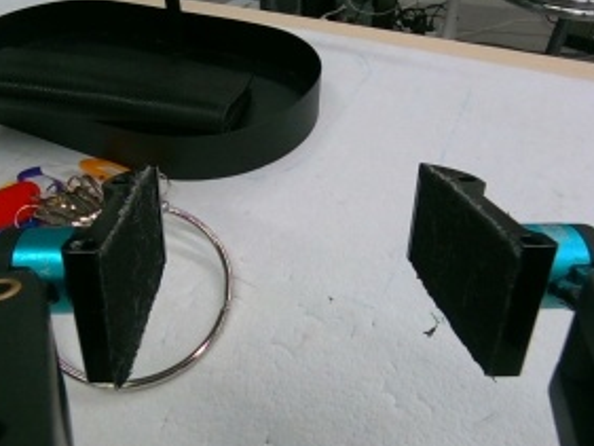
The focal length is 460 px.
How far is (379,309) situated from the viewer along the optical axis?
0.199 m

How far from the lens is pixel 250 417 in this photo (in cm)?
16.3

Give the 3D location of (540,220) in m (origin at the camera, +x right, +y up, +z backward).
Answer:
(0.119, 0.001, -0.239)

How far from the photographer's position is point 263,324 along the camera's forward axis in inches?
7.55

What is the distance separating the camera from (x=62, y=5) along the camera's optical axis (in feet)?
1.267

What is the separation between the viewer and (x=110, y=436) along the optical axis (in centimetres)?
15.6

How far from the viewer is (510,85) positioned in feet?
1.102

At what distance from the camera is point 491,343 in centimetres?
8.4

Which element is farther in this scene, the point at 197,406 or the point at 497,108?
the point at 497,108

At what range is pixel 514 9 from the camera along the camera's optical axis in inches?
83.69

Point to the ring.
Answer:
[212,288]

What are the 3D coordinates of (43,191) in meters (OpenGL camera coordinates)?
(-0.142, 0.018, -0.245)

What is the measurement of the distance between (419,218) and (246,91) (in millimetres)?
215

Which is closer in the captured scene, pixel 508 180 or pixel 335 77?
pixel 508 180

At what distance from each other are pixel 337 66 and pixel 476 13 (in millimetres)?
2090

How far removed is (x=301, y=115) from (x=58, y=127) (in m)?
0.149

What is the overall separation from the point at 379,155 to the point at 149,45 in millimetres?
233
